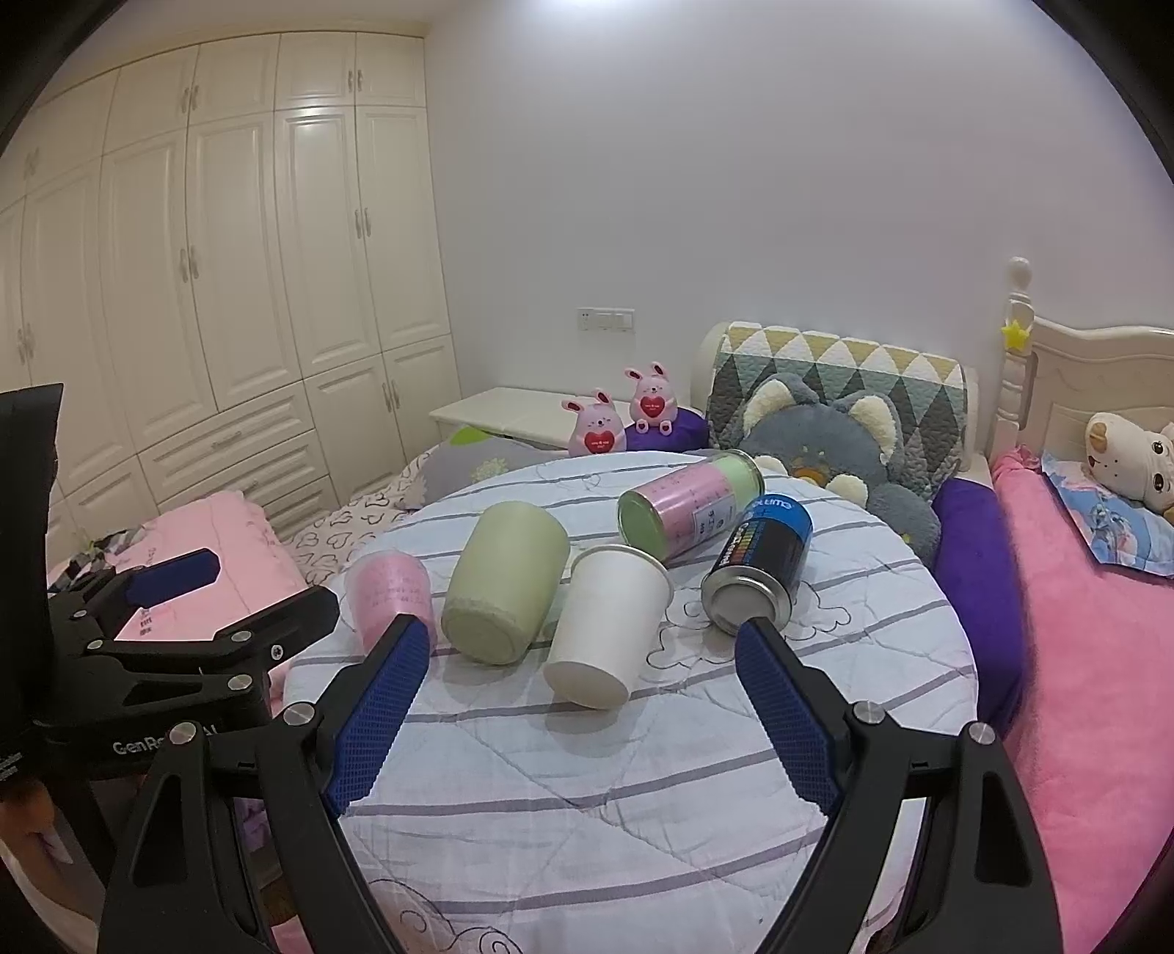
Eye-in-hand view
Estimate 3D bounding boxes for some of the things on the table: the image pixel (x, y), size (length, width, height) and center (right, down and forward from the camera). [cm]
1. white paper cup: [618, 596]; [8.4, 6.2, 6.0]; [1.7, 9.6, 26.4] cm

